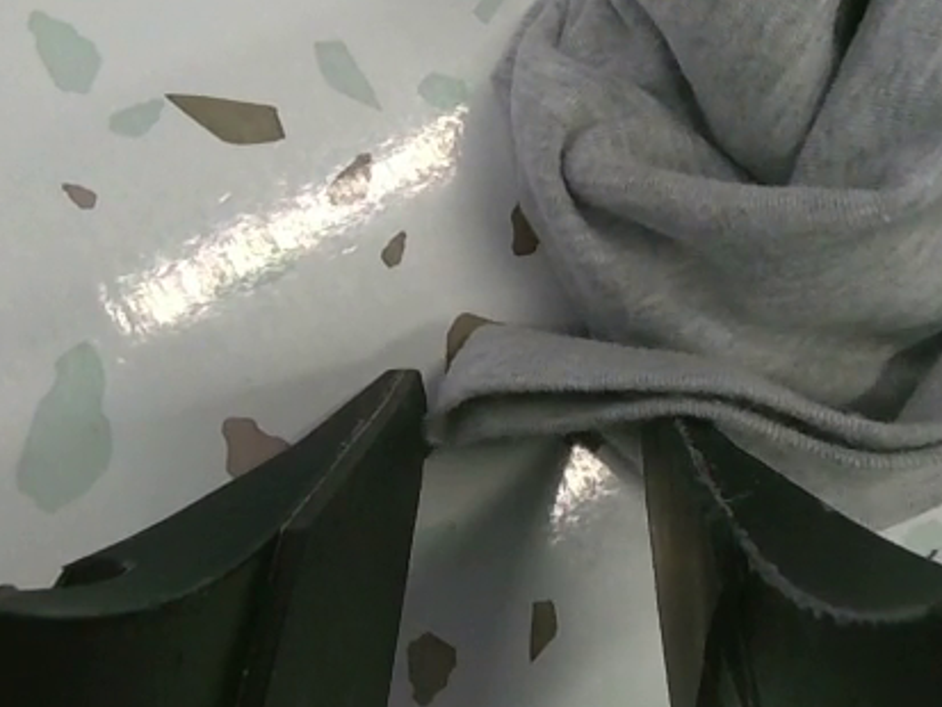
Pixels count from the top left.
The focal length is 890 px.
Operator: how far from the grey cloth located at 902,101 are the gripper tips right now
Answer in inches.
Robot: It's 2.9 in.
